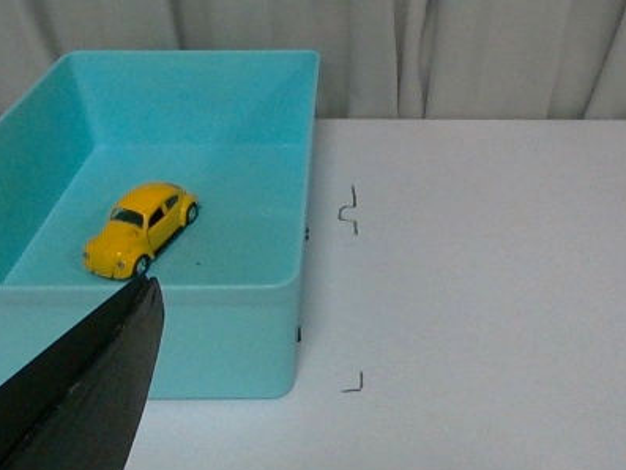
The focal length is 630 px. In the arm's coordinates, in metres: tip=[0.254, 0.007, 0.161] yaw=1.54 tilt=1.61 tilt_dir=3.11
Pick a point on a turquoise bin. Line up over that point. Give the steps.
Turquoise bin: pixel (242, 346)
Where the gripper would land: below the image
Gap right in the image ≈ -0.065 m
Gap up in the image ≈ 0.183 m
Image right, in the arm's axes = (cos(yaw), sin(yaw)) = (cos(1.54), sin(1.54)) = (0.031, 1.000)
Image up, in the arm's axes = (-sin(yaw), cos(yaw)) = (-1.000, 0.031)
Move = gap right * image right + gap up * image up = -0.065 * (0.031, 1.000) + 0.183 * (-1.000, 0.031) = (-0.185, -0.059) m
Goal = tip + move = (0.254, 0.007) + (-0.185, -0.059) = (0.069, -0.052) m
Distance to move = sqrt((-0.185)^2 + (-0.059)^2) = 0.194 m
Lined up already (within 0.02 m)? 0.194 >= 0.02, so no
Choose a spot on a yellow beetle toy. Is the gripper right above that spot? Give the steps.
Yellow beetle toy: pixel (141, 227)
Where the gripper would land: below the image
Gap right in the image ≈ -0.154 m
Gap up in the image ≈ 0.293 m
Image right, in the arm's axes = (cos(yaw), sin(yaw)) = (cos(1.54), sin(1.54)) = (0.031, 1.000)
Image up, in the arm's axes = (-sin(yaw), cos(yaw)) = (-1.000, 0.031)
Move = gap right * image right + gap up * image up = -0.154 * (0.031, 1.000) + 0.293 * (-1.000, 0.031) = (-0.298, -0.145) m
Goal = tip + move = (0.254, 0.007) + (-0.298, -0.145) = (-0.044, -0.138) m
Distance to move = sqrt((-0.298)^2 + (-0.145)^2) = 0.331 m
Lined up (within 0.02 m)? 0.331 >= 0.02, so no
